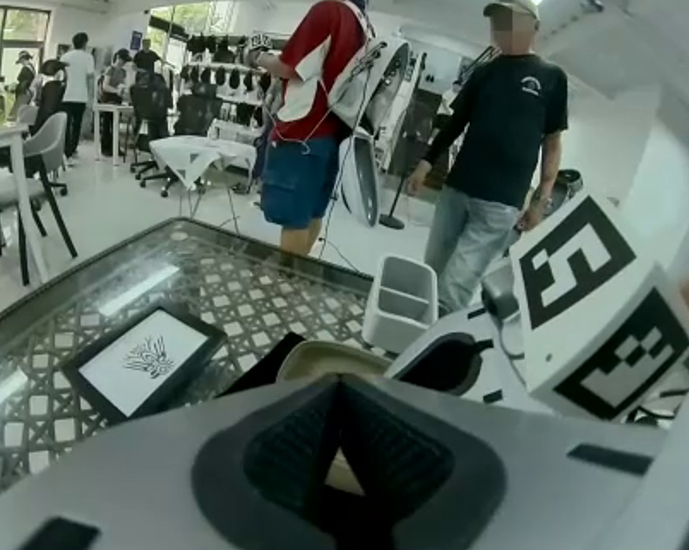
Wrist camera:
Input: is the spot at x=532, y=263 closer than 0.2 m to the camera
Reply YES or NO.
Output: YES.
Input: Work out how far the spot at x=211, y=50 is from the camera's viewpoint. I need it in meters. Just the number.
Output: 2.35
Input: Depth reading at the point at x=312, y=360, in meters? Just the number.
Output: 0.27
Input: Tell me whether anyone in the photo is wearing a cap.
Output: Yes, someone is.
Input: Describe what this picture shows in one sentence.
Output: A gripper faces a patterned glass-topped table holding a few items, with people standing and sitting in a bright white room behind it.
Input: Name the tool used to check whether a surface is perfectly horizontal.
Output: A spirit level
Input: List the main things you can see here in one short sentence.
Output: A glass-topped table, a framed drawing, a divided container, a marker cube, chairs and several people are in view.
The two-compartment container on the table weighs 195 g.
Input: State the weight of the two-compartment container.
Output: 195 g
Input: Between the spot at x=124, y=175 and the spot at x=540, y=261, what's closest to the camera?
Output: spot at x=540, y=261
